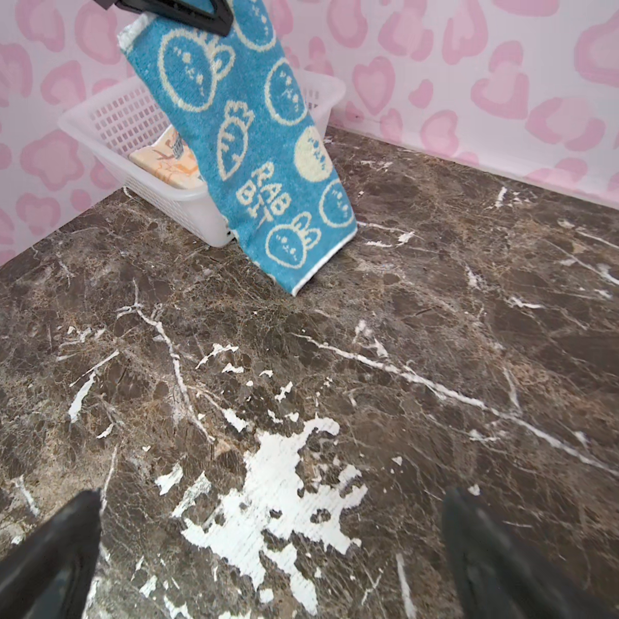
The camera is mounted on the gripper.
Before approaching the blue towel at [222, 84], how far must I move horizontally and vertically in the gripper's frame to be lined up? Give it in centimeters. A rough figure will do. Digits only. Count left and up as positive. [3, 11]
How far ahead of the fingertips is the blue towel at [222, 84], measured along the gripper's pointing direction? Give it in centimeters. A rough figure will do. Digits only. 26
